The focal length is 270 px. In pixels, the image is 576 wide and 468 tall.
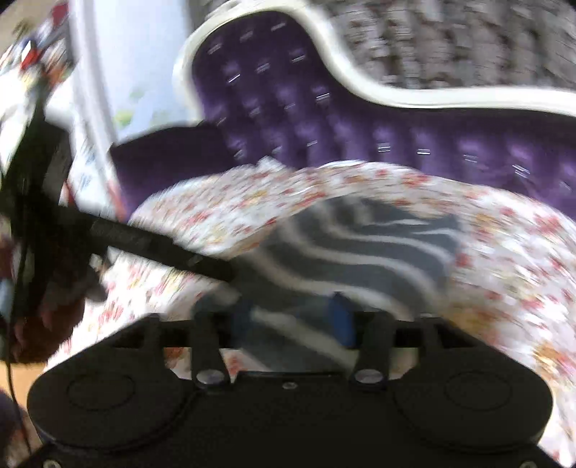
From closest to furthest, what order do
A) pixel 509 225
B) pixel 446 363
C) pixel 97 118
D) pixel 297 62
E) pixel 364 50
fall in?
1. pixel 446 363
2. pixel 509 225
3. pixel 364 50
4. pixel 297 62
5. pixel 97 118

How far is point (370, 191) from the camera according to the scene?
1.365ft

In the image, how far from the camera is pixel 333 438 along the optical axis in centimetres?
3.9

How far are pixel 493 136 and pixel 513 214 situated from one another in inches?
5.19

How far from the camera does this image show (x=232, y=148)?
70.6 centimetres

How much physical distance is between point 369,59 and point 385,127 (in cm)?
16.7

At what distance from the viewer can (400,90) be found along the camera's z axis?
457 mm

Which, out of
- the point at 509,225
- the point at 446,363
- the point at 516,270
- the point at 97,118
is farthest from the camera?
the point at 97,118

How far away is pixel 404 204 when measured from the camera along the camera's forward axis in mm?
361

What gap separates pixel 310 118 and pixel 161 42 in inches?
23.96

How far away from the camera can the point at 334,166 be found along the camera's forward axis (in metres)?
0.57

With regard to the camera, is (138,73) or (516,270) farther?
(138,73)

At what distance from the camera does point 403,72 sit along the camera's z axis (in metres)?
0.47

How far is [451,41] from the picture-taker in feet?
1.06

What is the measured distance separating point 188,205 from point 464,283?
1.590ft

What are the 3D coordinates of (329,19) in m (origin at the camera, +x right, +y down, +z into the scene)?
(0.090, -0.512, 0.480)

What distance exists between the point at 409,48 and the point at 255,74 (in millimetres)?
386

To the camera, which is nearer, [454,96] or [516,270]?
[516,270]

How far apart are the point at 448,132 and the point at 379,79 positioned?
206mm

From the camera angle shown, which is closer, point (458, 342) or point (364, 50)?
point (458, 342)

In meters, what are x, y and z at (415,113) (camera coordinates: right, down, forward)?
(0.236, -0.231, 0.435)

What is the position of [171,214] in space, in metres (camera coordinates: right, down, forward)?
(-0.233, -0.041, 0.488)

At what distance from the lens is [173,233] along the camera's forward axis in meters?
0.42
